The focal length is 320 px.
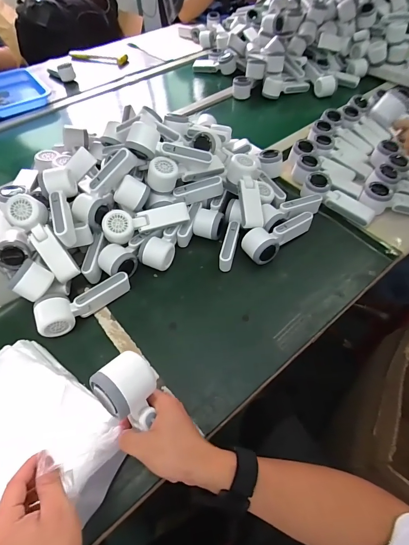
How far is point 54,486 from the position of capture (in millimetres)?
313

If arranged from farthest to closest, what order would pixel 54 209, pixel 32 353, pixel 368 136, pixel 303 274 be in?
pixel 368 136, pixel 303 274, pixel 54 209, pixel 32 353

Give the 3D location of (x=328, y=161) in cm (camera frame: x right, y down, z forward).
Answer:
(30.8, -27.5, 78.7)

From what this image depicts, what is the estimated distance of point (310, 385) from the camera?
1.17m

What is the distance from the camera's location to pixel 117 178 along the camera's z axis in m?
0.61

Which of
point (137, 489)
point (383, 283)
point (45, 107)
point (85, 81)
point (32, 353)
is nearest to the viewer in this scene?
point (137, 489)

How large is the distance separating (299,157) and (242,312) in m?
0.42

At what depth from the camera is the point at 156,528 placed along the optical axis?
0.94 m

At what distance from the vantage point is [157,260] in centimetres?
59.4

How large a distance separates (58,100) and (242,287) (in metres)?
1.00

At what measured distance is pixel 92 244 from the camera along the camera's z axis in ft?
2.02

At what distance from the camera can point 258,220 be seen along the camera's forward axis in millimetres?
624

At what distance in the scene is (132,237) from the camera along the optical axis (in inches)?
24.69

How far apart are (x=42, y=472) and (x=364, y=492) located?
1.107ft

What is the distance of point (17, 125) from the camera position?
1.07 meters

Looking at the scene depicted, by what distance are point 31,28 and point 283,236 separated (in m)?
1.71

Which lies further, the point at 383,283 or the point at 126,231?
the point at 383,283

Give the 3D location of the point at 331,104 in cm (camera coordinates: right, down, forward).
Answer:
(42.4, -56.3, 105.9)

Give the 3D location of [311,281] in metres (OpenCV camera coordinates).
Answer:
(0.212, 0.019, 0.626)

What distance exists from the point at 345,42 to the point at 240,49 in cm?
35.4

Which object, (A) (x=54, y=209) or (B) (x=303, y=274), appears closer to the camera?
(A) (x=54, y=209)

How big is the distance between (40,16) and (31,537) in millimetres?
1957

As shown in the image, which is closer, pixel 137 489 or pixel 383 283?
pixel 137 489
